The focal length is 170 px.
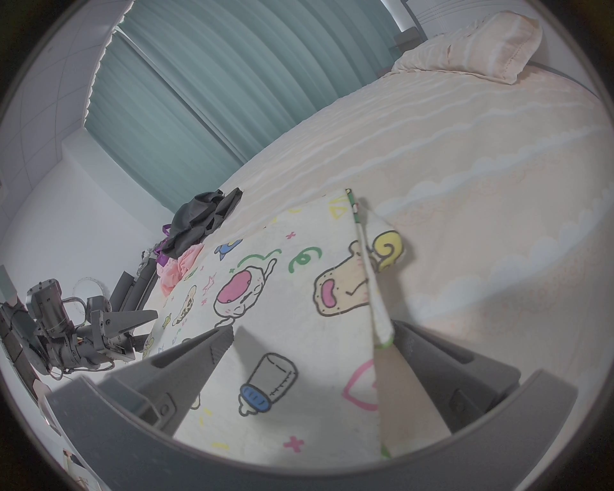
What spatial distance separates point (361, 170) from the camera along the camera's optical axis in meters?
0.165

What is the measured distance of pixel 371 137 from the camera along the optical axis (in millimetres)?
201

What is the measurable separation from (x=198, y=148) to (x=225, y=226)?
170.1cm

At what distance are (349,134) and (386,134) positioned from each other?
94 millimetres

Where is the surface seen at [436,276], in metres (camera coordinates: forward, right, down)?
(0.072, 0.068, 0.016)

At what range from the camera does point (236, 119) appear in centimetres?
117.1

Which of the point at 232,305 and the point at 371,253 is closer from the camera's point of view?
the point at 371,253

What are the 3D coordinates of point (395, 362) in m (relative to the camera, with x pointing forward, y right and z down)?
(0.062, 0.042, 0.054)

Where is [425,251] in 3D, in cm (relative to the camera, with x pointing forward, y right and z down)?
(8.3, 6.8, 0.3)

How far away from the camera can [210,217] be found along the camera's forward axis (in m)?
0.447

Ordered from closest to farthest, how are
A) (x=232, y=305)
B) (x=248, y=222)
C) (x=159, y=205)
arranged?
1. (x=232, y=305)
2. (x=248, y=222)
3. (x=159, y=205)

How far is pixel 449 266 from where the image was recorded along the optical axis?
0.230 ft

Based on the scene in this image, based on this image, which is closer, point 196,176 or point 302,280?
point 302,280

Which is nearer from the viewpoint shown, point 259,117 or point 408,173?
point 408,173

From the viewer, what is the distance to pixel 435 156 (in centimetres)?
11.3

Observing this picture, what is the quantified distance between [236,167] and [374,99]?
1573 mm

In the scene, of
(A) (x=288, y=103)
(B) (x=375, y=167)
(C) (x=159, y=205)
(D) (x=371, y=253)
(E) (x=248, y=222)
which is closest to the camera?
(D) (x=371, y=253)

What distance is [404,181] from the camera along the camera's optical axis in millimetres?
121

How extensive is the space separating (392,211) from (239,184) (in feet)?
2.166

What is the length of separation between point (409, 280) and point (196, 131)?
1.984 m

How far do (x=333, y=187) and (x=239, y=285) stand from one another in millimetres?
139

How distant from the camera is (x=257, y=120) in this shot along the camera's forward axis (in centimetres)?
119.3

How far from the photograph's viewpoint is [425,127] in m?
0.145
